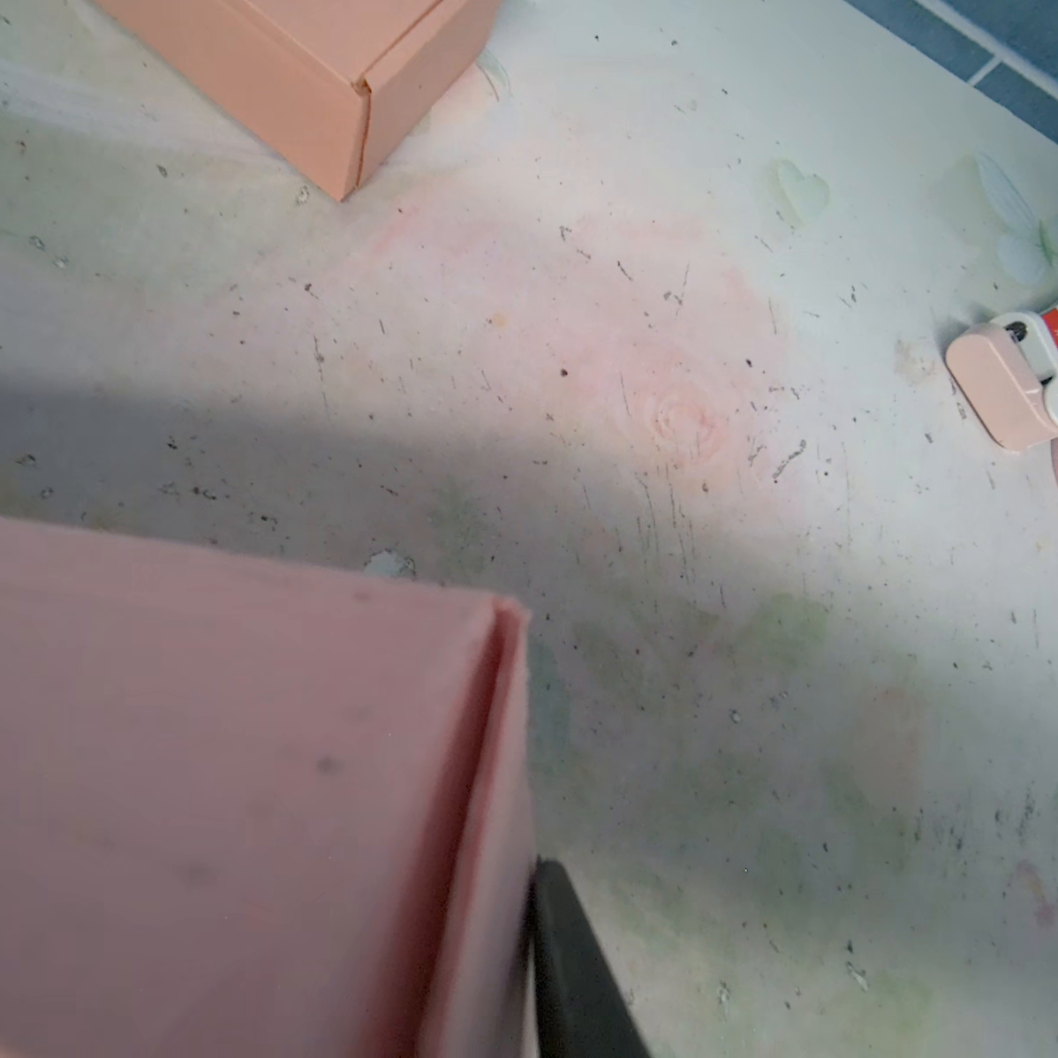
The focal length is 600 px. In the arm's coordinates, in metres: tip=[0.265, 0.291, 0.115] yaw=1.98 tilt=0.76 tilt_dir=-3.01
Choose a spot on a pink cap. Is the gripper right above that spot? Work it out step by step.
Pink cap: at (1029, 383)
Going straight down, the gripper lands at: (397, 807)
Gap right in the image ≈ 0.306 m
Gap up in the image ≈ 0.176 m
Image right, in the arm's axes = (cos(yaw), sin(yaw)) = (cos(1.98), sin(1.98)) = (-0.398, 0.917)
Image up, in the arm's axes = (-sin(yaw), cos(yaw)) = (-0.917, -0.398)
Move = gap right · image right + gap up · image up = 0.306 · (-0.398, 0.917) + 0.176 · (-0.917, -0.398) = (-0.283, 0.211) m
Target = tip + move = (0.265, 0.291) + (-0.283, 0.211) = (-0.018, 0.502) m
Length of the move = √((-0.283)² + 0.211²) = 0.353 m
Lined up (within 0.02 m)? 0.353 ≥ 0.02, so no
